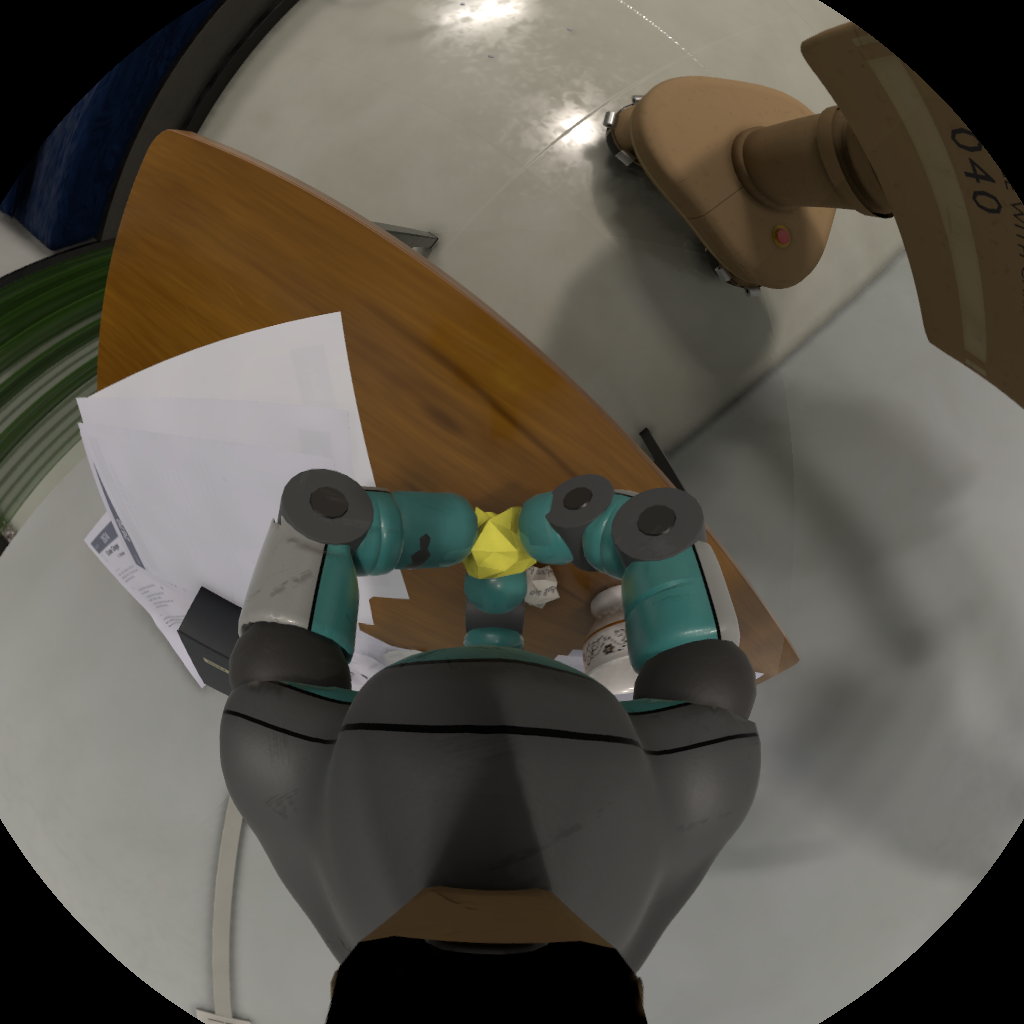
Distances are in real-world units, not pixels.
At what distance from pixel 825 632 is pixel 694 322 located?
790 mm

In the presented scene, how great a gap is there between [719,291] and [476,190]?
25.63 inches

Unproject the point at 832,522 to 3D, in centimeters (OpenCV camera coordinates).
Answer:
(65.4, 2.1, 52.9)

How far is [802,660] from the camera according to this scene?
461 millimetres

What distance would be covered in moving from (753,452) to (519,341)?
2.925ft

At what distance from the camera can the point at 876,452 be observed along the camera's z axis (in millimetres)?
481

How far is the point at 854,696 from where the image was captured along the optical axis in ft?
1.129

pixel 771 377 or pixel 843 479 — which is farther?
pixel 771 377

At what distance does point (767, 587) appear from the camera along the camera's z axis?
0.597 metres

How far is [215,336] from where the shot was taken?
0.131 m

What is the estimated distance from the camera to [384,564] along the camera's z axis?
0.279ft

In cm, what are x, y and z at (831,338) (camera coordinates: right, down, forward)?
(93.3, -50.7, 66.6)

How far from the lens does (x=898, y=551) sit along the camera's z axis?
14.96 inches

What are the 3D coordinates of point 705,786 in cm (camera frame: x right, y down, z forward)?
(2.7, 3.9, 3.5)

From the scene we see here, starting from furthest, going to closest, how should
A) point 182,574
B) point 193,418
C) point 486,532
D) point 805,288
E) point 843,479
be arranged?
point 805,288
point 843,479
point 182,574
point 193,418
point 486,532

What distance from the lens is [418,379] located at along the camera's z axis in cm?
15.8

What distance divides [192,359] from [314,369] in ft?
0.293

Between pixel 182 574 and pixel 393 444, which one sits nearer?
pixel 393 444

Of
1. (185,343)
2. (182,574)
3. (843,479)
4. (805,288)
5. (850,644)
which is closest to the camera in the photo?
(185,343)

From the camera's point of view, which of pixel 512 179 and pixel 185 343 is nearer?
pixel 185 343

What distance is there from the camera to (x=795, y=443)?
679 mm

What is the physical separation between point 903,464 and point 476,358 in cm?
85.9

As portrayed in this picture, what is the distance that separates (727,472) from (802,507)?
0.249 meters
